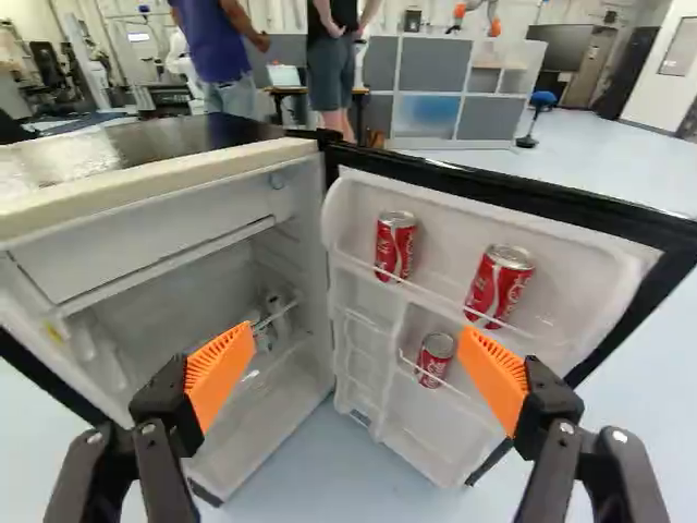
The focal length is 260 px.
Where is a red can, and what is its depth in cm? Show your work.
Location: (506, 267)
Edges: (487, 314), (515, 246)
Apparent span = sqrt((515 - 487)^2 + (314 - 246)^2) = 74 px
Actual span: about 8.9 cm
Distance = focal length * actual span / apparent span = 260 * 8.9 / 74 = 31.3 cm
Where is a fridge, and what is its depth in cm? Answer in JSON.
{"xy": [132, 262], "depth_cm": 36.8}
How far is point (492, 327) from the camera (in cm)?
34.2
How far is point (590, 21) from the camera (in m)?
5.91
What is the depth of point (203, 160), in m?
0.33
